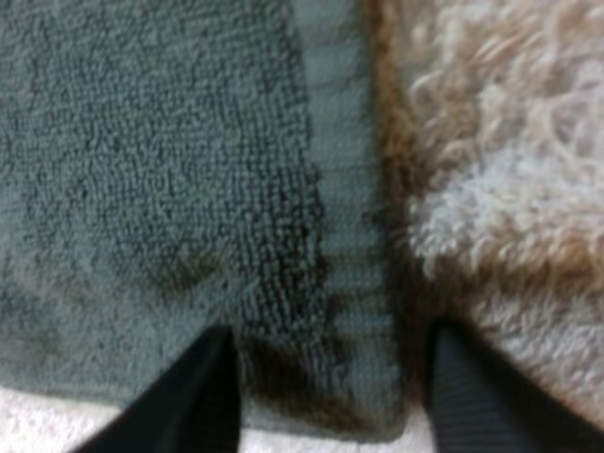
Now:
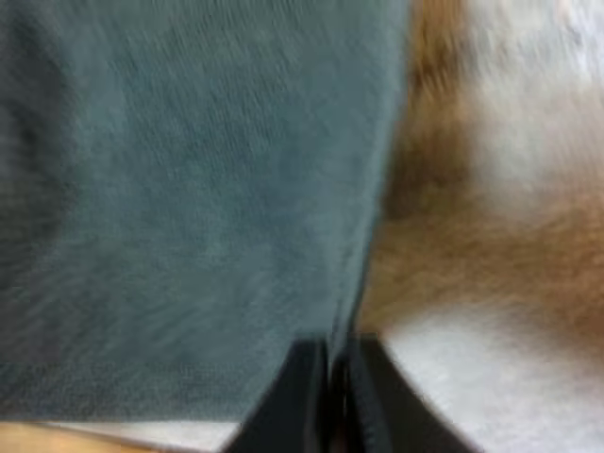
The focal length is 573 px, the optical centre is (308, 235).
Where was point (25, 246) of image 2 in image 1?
out of view
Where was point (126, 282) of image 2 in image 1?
out of view
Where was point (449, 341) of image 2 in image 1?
out of view
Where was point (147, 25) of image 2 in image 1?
out of view
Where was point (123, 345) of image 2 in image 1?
out of view
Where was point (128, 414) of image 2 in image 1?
out of view
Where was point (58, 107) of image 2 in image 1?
out of view
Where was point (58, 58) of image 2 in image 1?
out of view
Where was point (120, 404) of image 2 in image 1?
out of view
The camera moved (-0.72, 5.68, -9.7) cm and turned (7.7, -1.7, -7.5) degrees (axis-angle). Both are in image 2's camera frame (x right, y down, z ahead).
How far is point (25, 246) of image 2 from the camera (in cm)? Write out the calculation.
Match in image 1: out of view, so can't triangulate
Estimated depth ≈ 19.0 cm
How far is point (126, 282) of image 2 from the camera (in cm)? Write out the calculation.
Match in image 1: out of view, so can't triangulate
Estimated depth ≈ 18.3 cm
